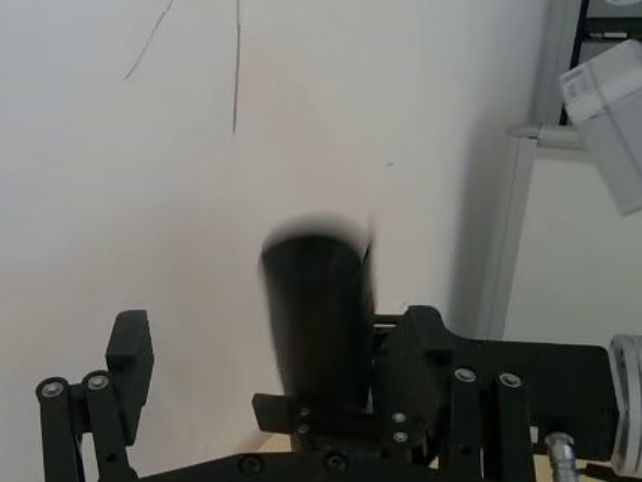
### Nearer to camera: the spot at x=412, y=271, or the spot at x=172, y=156?
spot at x=172, y=156

### Which is the closer of the two, the spot at x=184, y=39 or the spot at x=460, y=138?
spot at x=184, y=39

### Estimate the distance from the camera to the spot at x=207, y=145. [centimetres] No need to be exact. Leave out the unit.
36

### Which is farther from the spot the photo was taken from, the spot at x=410, y=235 or the spot at x=192, y=74?
spot at x=410, y=235

### how far is the spot at x=172, y=156 from the spot at x=184, y=39 in real life
[centimetres] No need to be exact. Leave out the unit.
6

